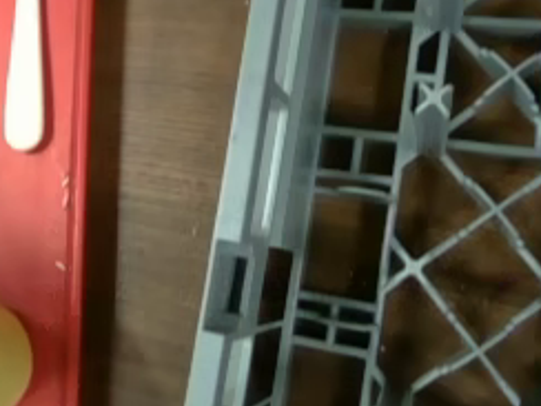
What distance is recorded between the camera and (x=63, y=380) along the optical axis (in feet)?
1.122

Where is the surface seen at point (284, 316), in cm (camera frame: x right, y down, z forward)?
(0.5, 4.7, 31.0)

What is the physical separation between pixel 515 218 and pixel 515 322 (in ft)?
0.144

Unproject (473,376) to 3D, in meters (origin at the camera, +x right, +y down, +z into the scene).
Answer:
(0.080, 0.069, 0.309)

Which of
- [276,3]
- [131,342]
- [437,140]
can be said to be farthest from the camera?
[131,342]

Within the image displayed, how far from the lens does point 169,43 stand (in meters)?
0.351

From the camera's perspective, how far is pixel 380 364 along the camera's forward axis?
0.307 meters

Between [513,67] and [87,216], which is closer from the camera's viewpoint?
[513,67]

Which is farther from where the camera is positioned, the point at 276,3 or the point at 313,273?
the point at 313,273

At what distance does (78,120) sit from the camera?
341 millimetres

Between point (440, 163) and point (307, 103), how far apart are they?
6.3 cm

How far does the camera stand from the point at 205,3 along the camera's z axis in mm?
348

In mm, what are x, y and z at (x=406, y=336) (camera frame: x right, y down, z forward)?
(55, 55, 314)

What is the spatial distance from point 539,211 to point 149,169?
0.172 meters

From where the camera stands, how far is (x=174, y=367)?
1.101 feet

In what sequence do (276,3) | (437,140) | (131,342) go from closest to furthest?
(276,3) < (437,140) < (131,342)

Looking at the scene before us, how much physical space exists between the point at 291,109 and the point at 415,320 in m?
0.109

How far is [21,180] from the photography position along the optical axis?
0.356m

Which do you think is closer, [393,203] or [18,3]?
[393,203]

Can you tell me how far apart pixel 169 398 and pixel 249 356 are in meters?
0.088

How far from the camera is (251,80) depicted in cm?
23.5

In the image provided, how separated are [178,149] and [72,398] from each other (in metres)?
0.125

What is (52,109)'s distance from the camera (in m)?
0.356
